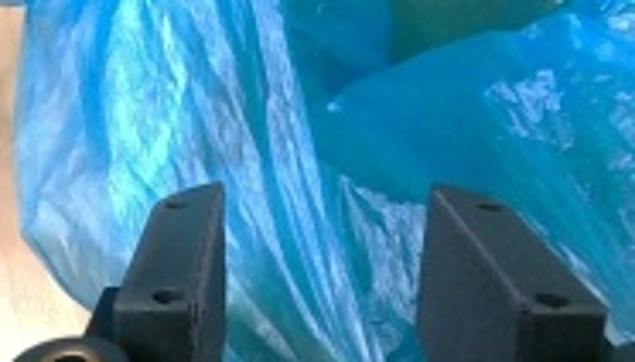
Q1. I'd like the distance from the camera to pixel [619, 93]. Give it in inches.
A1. 5.9

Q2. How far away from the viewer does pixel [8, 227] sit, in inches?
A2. 14.8

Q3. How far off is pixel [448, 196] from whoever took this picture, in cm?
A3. 10.0

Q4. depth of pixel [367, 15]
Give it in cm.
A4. 21.2

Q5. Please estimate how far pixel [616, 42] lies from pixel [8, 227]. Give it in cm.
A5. 31.5

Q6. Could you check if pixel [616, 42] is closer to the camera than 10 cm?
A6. no

